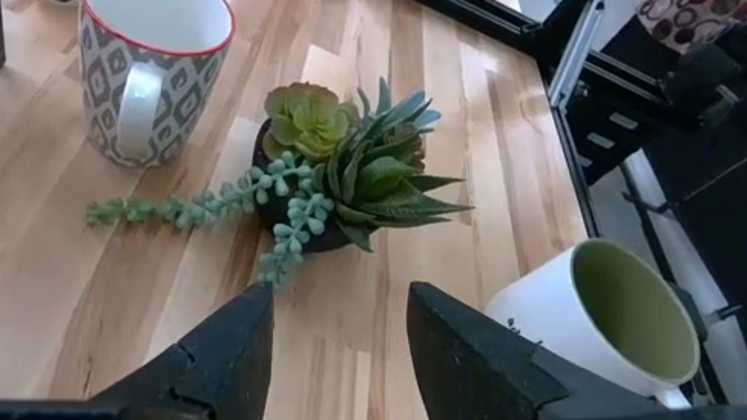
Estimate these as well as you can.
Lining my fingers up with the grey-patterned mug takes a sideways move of 8.8 cm to the left.
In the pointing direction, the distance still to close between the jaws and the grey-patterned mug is 16.5 cm.
